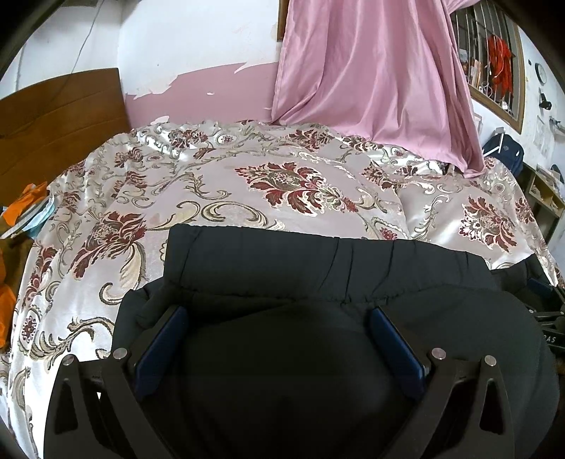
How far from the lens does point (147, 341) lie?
7.0 centimetres

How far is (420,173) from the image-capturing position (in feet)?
2.047

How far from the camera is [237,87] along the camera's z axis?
0.818 meters

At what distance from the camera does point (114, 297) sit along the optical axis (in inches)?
5.17

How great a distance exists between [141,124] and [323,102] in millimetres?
997

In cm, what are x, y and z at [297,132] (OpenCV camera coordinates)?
(6.2, -38.4, 65.9)

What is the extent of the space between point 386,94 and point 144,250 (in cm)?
110.1

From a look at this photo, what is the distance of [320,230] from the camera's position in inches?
9.70

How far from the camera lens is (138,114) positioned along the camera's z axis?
0.880 metres

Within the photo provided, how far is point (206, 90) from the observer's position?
829 mm

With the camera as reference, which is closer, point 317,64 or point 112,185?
point 112,185

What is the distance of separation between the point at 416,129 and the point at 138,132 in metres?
1.313

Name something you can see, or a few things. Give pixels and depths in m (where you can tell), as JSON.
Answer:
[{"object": "black garment", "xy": [318, 275]}, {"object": "pink curtain", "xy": [371, 71], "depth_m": 0.681}, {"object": "shiny floral bedspread", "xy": [283, 191], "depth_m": 0.291}, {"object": "brown wooden headboard", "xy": [60, 117]}]

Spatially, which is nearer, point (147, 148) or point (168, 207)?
point (168, 207)

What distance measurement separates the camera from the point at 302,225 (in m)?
0.243

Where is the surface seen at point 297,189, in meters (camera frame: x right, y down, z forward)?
(0.026, -0.080, 0.299)

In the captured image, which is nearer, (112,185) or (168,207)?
(168,207)

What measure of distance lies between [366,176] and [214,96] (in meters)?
0.866
